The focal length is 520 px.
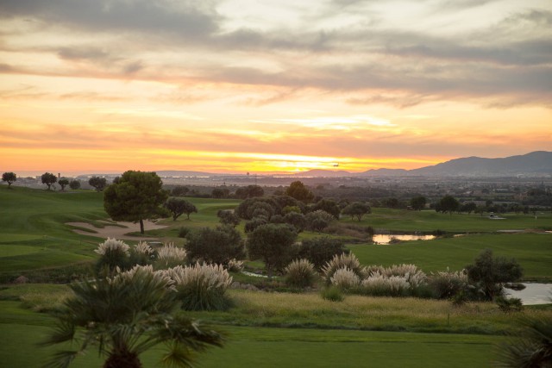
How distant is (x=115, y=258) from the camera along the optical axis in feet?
79.6

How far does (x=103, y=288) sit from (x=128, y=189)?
46002 millimetres

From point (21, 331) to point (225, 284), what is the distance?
7981 mm

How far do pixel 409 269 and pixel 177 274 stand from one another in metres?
13.1

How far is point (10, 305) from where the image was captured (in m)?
15.9

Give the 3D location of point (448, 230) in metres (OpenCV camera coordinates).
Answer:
(25.68, 6.95, 78.31)

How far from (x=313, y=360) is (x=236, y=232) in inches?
1047

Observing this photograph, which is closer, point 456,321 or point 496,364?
point 496,364

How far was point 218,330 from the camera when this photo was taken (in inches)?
256

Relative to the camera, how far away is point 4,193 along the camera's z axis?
75.7 meters

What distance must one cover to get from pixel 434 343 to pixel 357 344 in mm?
1860

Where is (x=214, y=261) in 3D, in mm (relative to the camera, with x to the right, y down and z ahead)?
(-3794, 4776, 32281)

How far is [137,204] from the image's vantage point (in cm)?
5153

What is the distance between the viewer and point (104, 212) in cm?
6731

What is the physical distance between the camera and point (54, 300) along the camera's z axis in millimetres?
15945

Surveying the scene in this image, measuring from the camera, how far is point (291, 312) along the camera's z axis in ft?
54.3

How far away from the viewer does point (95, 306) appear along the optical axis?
643cm

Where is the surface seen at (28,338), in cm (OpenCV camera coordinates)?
(-476, 297, 1008)

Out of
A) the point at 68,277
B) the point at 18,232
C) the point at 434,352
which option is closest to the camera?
the point at 434,352

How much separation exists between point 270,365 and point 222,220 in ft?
197

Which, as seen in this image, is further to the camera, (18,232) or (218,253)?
(18,232)

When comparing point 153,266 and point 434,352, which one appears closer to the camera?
point 434,352

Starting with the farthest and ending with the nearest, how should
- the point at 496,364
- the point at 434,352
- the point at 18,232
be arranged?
the point at 18,232 → the point at 434,352 → the point at 496,364
